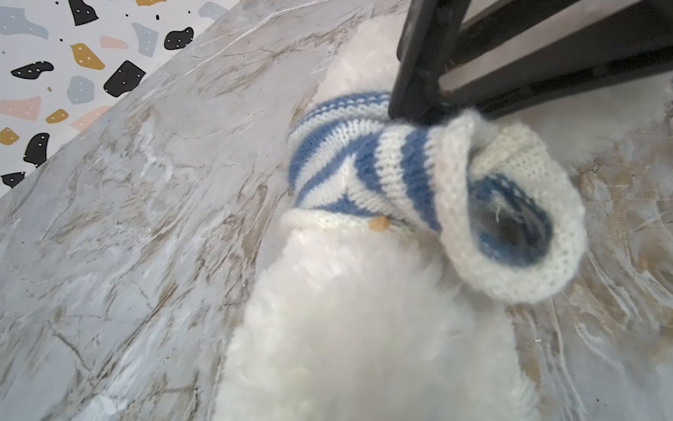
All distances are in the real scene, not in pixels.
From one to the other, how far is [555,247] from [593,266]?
13.2 cm

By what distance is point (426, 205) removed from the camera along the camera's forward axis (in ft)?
0.270

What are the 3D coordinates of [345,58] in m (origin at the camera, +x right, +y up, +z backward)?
(0.004, 0.056, -0.143)

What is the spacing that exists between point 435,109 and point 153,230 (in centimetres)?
32.7

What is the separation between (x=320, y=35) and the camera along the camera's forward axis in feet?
1.361

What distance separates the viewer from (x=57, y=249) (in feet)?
1.349

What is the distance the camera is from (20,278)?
414 mm

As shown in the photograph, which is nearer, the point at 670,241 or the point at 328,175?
the point at 328,175

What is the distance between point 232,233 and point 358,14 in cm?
26.5

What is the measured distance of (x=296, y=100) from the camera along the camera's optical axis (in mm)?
368

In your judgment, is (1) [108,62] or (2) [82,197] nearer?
(2) [82,197]

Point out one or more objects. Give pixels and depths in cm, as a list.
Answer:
- teddy bear [370, 388]: 8.0 cm
- knitted shirt [370, 156]: 9.4 cm

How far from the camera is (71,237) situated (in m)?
0.412

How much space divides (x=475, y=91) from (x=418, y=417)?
0.071m

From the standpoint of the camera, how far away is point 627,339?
156mm

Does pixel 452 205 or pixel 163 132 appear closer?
pixel 452 205

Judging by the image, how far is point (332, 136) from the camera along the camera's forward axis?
4.45 inches

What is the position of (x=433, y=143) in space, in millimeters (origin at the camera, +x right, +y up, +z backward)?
(22, 14, -80)
